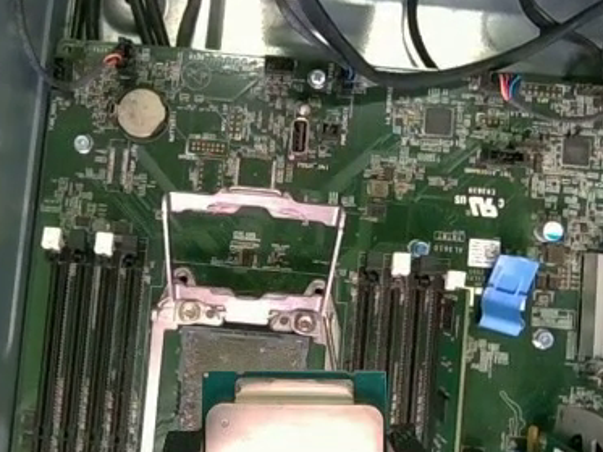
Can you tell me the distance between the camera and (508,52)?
26.1 cm

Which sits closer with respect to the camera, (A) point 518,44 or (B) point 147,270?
(B) point 147,270

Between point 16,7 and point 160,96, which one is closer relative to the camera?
point 16,7

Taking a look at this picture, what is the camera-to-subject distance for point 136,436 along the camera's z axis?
0.256m

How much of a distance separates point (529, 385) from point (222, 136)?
16.1 cm

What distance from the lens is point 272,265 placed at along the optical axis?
0.862 ft

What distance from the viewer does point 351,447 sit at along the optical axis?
15.1cm

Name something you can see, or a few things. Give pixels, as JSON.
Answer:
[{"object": "cpu cover", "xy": [253, 202]}]

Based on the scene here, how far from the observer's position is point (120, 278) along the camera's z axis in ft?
0.838

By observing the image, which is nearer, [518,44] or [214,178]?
[214,178]

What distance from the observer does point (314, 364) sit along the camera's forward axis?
0.856 feet

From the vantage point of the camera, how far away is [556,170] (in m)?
0.272

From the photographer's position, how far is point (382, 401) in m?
0.157

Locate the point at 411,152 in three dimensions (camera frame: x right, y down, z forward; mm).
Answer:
(45, -31, 268)

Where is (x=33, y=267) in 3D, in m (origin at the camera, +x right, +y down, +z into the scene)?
(-0.110, 0.017, 0.256)

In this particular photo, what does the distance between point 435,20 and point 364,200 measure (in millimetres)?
89

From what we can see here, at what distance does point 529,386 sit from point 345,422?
0.143 metres

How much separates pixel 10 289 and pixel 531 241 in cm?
21.0
